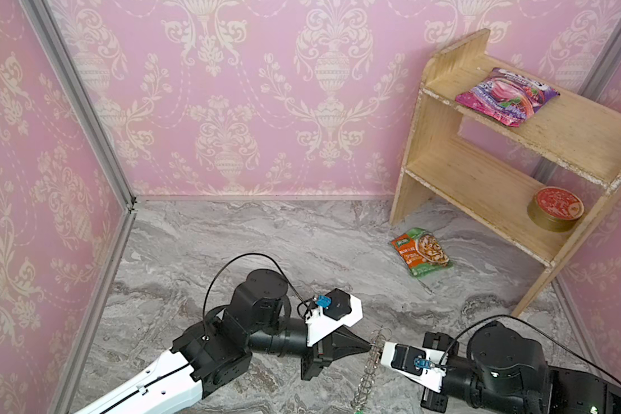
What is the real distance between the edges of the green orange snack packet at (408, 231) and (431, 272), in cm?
13.5
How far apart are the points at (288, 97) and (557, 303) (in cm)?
82.4
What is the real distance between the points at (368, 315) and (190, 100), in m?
0.684
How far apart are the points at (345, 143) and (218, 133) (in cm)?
34.2
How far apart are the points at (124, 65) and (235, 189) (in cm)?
43.9
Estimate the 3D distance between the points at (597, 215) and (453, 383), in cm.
41.8
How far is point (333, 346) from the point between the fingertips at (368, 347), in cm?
7.7
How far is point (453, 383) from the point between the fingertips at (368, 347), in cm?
14.2
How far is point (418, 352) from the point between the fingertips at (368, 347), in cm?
14.5
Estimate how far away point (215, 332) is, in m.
0.553
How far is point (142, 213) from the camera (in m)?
1.215
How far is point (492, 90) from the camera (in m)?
0.778
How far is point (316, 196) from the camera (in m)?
1.275
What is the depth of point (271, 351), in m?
0.585
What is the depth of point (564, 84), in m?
0.990
